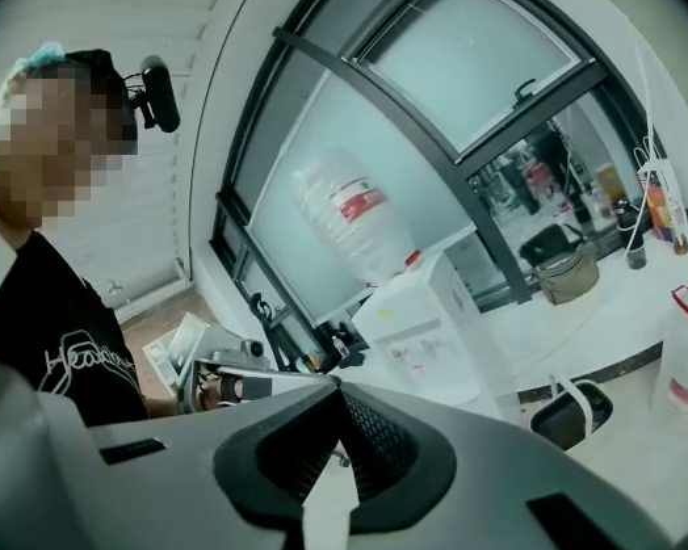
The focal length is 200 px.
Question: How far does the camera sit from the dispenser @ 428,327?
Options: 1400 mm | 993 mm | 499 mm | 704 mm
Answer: 499 mm

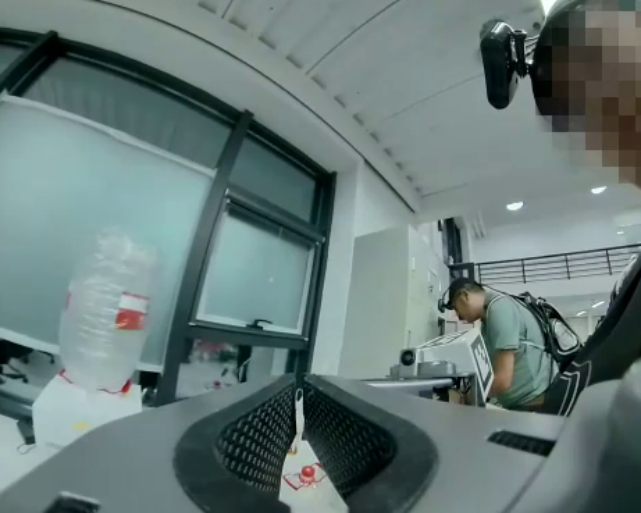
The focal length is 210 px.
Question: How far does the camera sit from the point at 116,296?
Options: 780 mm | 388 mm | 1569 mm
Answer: 388 mm

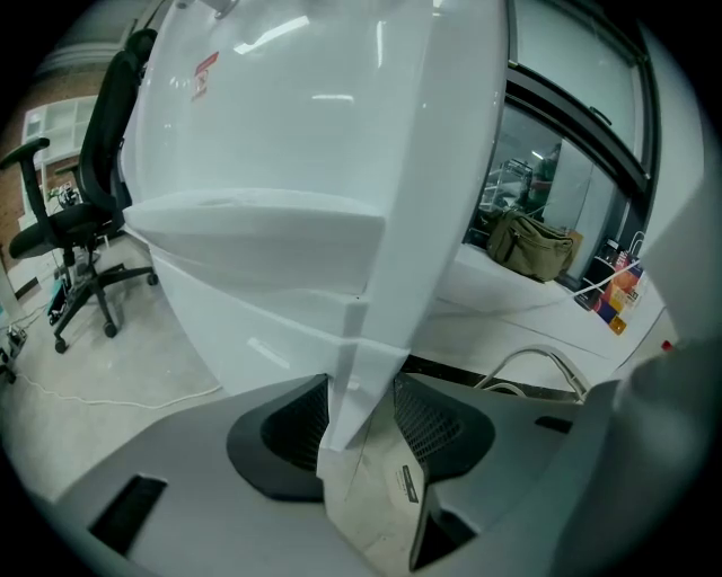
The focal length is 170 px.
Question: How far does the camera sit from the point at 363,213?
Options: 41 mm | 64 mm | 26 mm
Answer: 64 mm

